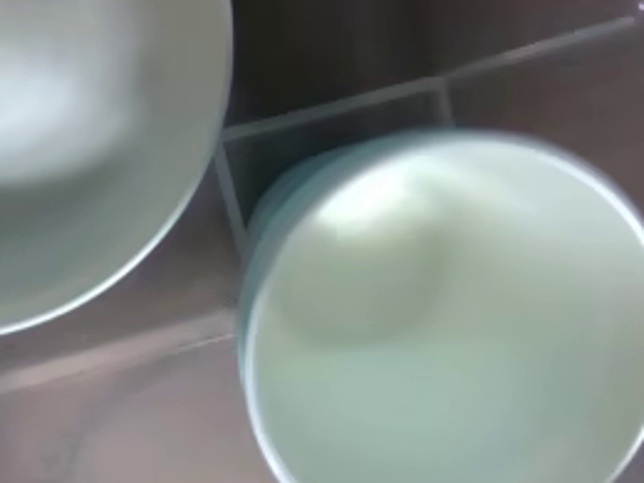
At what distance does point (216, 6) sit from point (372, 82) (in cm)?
8.4

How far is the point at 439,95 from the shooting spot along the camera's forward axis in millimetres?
244

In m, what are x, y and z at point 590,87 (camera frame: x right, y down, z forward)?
(0.081, -0.047, 0.254)

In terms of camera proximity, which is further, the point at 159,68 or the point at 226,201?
the point at 226,201

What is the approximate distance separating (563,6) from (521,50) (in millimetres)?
18

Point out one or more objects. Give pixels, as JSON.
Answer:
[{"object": "green bowl", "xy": [459, 345]}]

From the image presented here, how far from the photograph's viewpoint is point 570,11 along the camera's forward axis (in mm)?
249

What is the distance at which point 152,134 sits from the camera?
194 millimetres

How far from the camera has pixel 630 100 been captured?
0.258 meters

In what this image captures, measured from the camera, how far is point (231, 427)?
249mm

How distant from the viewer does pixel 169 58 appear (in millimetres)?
191

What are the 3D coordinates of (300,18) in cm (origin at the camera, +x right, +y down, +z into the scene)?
(-0.7, -6.3, 23.1)

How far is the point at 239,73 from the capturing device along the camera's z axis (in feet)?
0.751

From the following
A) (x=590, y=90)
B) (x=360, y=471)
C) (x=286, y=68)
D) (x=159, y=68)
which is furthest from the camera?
(x=590, y=90)

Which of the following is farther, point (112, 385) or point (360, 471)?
point (112, 385)

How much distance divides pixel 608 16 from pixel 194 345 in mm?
159

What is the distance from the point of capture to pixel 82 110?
203mm

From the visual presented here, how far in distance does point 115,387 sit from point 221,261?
0.050 m
